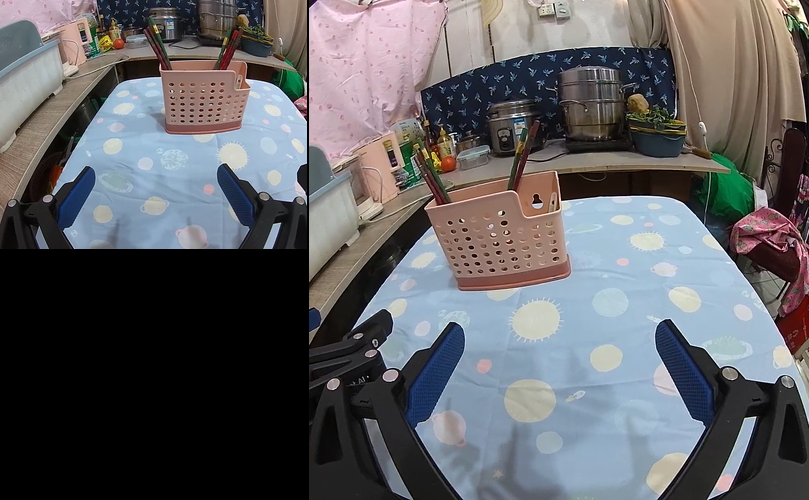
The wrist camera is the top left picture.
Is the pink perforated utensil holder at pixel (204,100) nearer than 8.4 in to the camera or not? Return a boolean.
False
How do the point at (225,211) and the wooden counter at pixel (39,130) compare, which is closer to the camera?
The point at (225,211), by the look of it.
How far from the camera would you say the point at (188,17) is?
Around 993 mm.
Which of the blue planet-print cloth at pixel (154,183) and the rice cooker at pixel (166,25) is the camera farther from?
The more distant is the rice cooker.
